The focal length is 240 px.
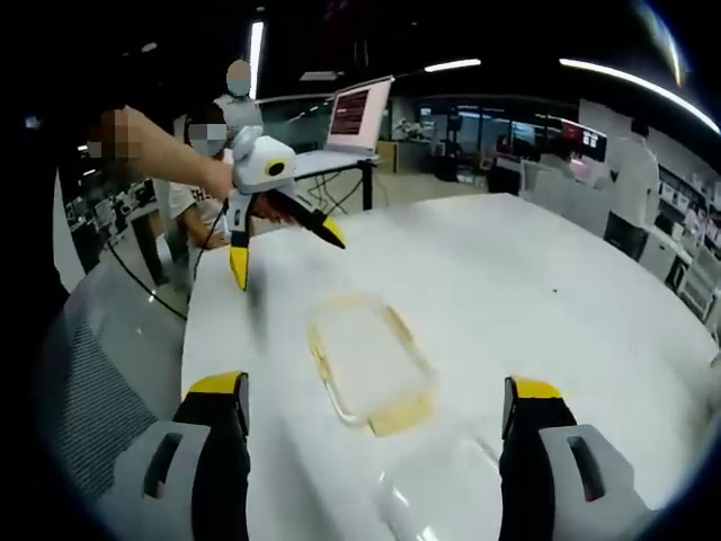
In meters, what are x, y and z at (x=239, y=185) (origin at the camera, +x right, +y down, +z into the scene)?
(-0.164, -0.112, 0.254)

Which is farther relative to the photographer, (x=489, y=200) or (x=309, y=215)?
(x=489, y=200)

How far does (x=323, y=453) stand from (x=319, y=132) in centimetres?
590.8

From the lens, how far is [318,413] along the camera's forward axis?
0.658 feet

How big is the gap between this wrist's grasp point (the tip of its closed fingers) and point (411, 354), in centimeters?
14.2

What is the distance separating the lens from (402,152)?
466.0cm

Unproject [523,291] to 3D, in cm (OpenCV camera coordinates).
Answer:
(26.3, 2.9, 34.9)

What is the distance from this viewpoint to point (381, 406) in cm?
20.7

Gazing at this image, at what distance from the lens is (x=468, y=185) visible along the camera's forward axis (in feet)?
13.980

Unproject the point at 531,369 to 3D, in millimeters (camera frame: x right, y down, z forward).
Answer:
(195, 115, 225)

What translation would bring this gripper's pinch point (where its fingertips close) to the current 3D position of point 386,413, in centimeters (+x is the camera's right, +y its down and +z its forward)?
(0.5, 7.7, 7.3)

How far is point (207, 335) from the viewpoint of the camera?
0.906ft

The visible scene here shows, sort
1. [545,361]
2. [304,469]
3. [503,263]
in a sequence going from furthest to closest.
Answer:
[503,263], [545,361], [304,469]

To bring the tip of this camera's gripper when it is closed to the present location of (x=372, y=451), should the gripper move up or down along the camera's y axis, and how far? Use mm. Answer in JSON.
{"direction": "down", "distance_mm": 100}

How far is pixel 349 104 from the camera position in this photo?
2.119ft

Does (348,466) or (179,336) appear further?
(179,336)

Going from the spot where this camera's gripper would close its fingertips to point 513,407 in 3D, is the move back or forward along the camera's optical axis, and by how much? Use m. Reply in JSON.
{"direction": "back", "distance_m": 0.055}

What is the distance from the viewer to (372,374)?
0.239 meters

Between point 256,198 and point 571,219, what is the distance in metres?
1.365

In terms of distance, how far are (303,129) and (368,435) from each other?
5987mm

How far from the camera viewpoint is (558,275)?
387 mm

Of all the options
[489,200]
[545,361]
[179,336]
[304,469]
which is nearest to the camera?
[304,469]

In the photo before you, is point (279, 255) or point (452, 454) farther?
point (279, 255)

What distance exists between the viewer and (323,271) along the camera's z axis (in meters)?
0.408

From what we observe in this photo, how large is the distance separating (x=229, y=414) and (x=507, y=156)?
16.692ft

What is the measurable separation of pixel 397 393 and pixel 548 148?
16.846ft

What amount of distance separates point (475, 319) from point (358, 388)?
18.3 cm
